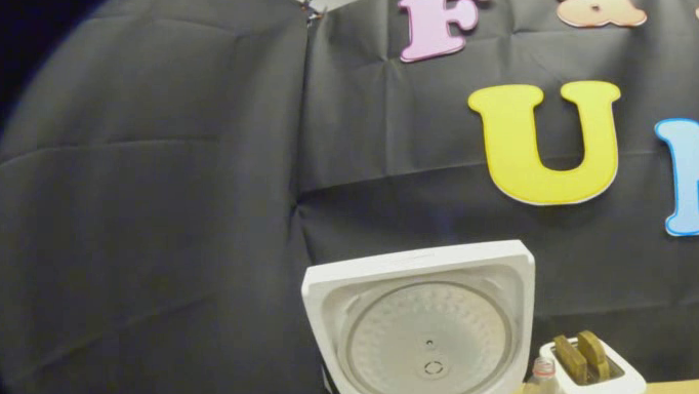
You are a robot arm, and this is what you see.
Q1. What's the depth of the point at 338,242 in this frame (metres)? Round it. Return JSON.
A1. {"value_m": 0.94}

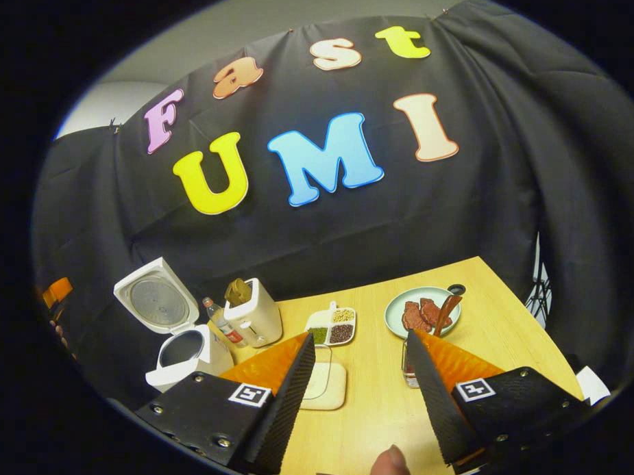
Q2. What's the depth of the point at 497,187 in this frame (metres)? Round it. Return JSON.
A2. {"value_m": 0.57}

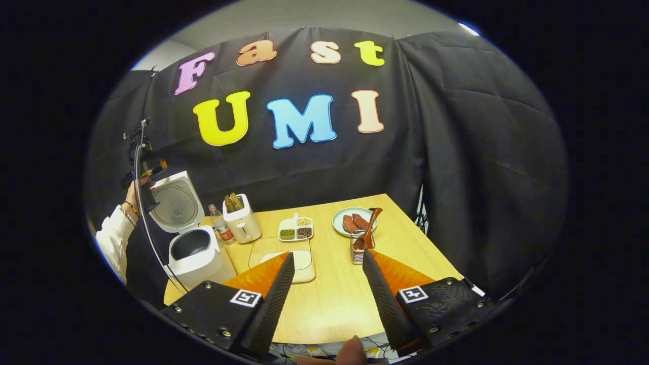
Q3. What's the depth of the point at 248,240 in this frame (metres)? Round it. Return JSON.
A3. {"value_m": 0.60}

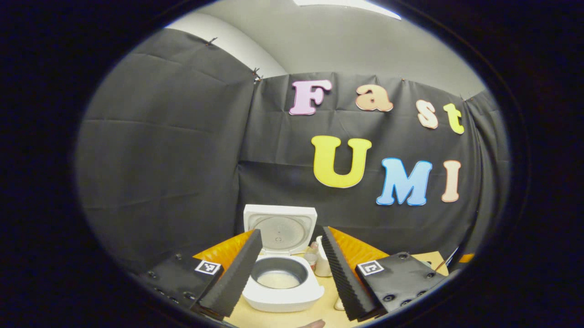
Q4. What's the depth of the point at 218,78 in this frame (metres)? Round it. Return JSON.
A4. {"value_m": 0.74}

